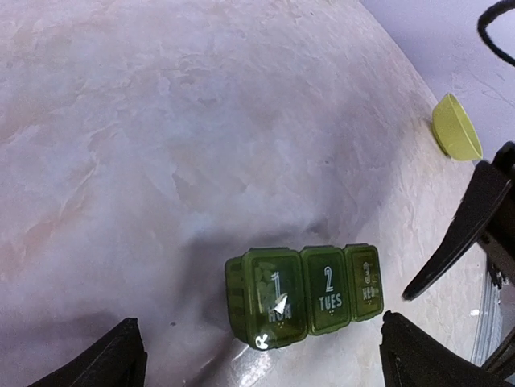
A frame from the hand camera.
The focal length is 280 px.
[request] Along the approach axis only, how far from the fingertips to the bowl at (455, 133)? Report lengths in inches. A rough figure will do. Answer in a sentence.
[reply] Measured along the approach axis, the fingertips are short of the bowl at (455, 133) by 10 in.
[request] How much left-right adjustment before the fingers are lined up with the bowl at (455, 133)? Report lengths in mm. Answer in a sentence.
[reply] The left-right offset of the bowl at (455, 133) with respect to the end effector is 274 mm right.
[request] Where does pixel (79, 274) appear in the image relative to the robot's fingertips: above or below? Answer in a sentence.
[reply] In the image, pixel (79, 274) is above the robot's fingertips.
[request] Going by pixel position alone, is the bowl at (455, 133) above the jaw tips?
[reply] Yes.
